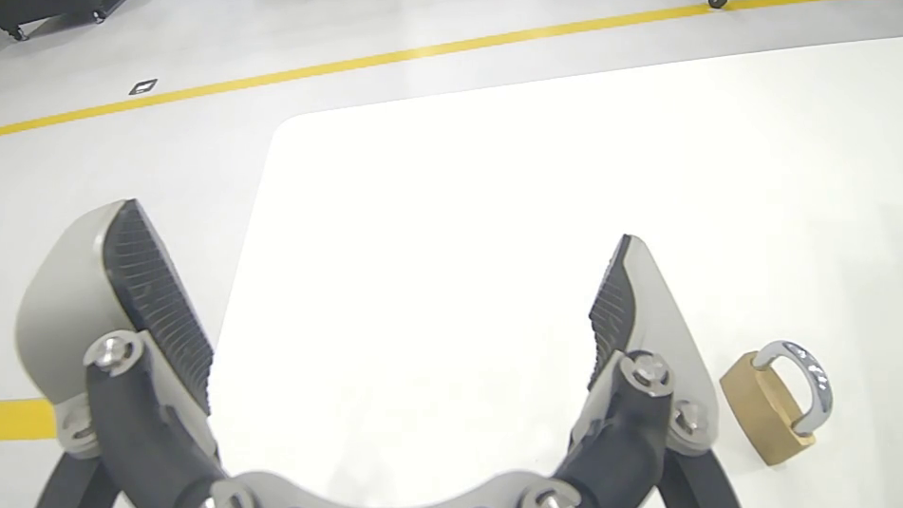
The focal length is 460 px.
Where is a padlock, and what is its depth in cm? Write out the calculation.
Position in the image: (780, 404)
Edges: (757, 350), (807, 447)
Apparent span = sqrt((807 - 757)^2 + (447 - 350)^2) = 109 px
Real span ≈ 4.5 cm
Distance from the camera = focal length * real span / apparent span = 460 * 4.5 / 109 = 19.0 cm
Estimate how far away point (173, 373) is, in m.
0.086
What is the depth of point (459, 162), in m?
0.389
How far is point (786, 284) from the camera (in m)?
0.267
